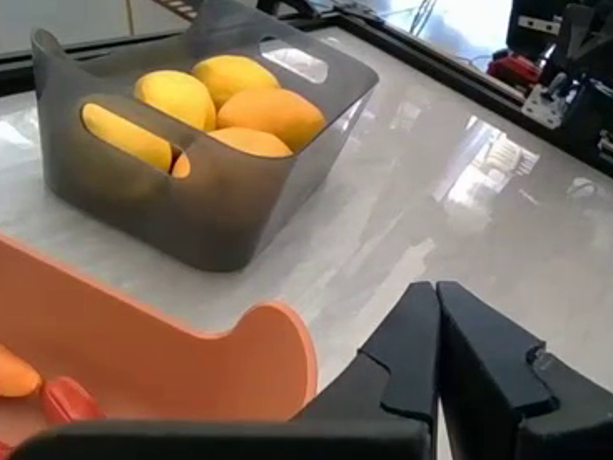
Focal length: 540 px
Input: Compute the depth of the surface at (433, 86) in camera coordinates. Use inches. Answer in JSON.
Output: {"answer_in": 26.7}
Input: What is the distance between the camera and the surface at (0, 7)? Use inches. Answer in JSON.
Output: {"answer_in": 102.1}
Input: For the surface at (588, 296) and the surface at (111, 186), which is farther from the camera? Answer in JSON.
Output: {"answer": "surface at (588, 296)"}
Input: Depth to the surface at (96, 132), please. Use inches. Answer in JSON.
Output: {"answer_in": 10.7}
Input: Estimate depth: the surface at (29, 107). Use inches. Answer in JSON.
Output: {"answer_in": 14.4}
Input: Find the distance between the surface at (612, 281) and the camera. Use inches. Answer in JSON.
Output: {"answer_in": 16.7}
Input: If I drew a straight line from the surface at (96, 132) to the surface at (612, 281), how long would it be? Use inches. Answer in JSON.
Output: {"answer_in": 15.6}
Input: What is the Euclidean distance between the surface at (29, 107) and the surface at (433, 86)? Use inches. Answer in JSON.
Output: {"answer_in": 18.5}
